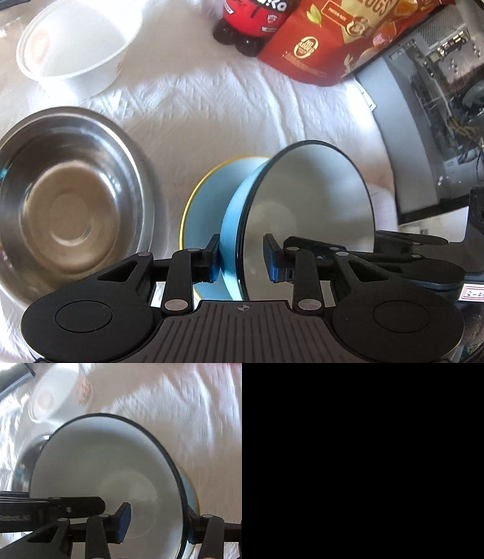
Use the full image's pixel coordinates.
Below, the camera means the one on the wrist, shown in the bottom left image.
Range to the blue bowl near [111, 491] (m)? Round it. 0.17 m.
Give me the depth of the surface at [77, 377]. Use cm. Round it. 31 cm.
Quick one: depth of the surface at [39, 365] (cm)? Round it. 44 cm.
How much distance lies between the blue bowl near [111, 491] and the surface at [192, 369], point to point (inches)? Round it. 10 in.
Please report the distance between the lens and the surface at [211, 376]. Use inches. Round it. 10 in.
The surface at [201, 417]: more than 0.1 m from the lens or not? Yep.
